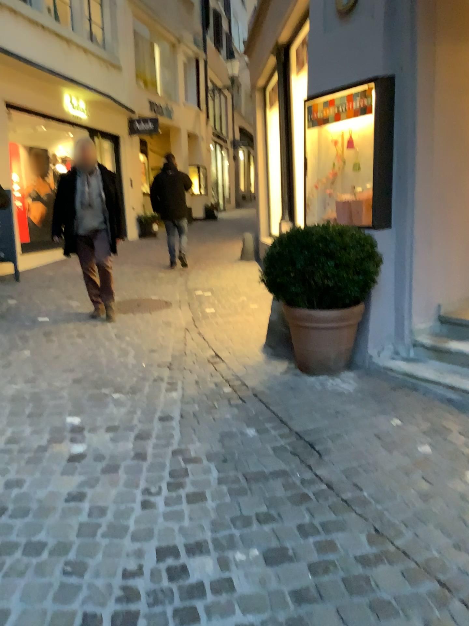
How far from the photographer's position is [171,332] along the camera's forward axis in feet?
15.4

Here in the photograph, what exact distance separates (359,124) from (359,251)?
3.34 ft

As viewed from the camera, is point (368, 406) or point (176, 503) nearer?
point (176, 503)

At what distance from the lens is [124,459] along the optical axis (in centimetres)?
247

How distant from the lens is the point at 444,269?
3.72m

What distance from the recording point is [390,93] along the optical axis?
134 inches

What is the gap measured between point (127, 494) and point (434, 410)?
1781 mm

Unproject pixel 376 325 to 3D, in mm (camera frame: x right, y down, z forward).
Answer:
(1009, 135, 3672)

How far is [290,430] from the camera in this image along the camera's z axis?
2762mm

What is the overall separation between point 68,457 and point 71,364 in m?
1.45

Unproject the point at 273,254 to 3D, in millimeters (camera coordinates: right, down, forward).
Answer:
(256, -330, 3311)

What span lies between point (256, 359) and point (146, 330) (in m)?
1.32

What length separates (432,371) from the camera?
336 cm

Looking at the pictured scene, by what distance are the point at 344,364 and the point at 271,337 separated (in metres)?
0.81

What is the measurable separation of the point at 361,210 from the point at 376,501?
2187mm

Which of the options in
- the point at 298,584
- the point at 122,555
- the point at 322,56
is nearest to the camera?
the point at 298,584

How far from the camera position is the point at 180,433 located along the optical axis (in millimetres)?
2754

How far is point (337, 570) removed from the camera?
5.68 ft

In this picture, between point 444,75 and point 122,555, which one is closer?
point 122,555

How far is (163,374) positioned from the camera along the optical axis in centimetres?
364

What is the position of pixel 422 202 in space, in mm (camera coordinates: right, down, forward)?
(1315, -717, 3611)

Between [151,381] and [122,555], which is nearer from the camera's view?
[122,555]

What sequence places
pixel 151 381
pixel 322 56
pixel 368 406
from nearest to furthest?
1. pixel 368 406
2. pixel 151 381
3. pixel 322 56
